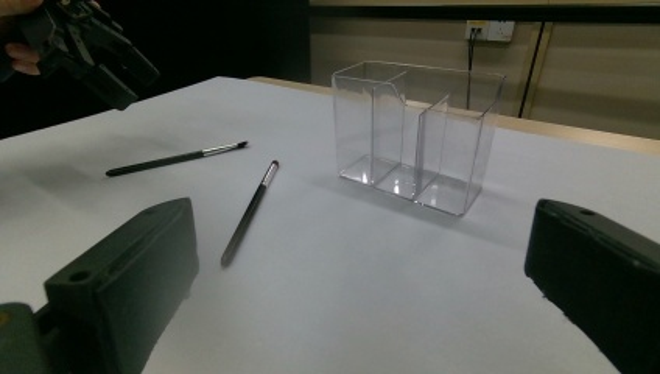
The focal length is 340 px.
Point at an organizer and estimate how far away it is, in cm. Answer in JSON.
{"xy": [416, 112], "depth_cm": 25.3}
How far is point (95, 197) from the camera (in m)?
0.330
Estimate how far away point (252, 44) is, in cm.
116.3
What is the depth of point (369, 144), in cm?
29.4
